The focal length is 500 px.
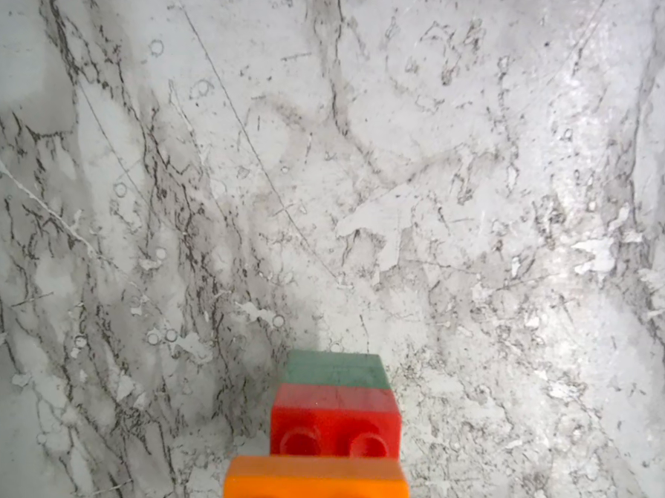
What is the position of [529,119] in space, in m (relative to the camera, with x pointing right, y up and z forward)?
(0.075, 0.045, 0.205)

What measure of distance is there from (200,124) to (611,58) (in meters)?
0.157

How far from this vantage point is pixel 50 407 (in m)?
0.199

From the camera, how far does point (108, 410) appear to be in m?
0.201

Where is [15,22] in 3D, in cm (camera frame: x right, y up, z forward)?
(-12.0, 7.8, 19.4)

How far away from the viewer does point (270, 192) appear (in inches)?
7.92

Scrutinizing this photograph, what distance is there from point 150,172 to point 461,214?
0.124 m

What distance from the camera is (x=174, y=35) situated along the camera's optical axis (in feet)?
0.648

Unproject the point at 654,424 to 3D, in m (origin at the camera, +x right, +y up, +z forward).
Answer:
(0.136, -0.071, 0.212)

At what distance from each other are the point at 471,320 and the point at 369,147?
0.254ft

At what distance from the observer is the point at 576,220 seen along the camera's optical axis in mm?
207

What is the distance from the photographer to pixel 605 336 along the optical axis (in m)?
0.209

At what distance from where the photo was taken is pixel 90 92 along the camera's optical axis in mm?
196

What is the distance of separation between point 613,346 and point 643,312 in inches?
0.69

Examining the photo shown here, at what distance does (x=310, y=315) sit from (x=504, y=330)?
0.080 meters

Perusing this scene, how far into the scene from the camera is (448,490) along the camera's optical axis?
20.9cm

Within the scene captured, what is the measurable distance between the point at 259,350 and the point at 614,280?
0.146 metres

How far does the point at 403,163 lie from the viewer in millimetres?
203
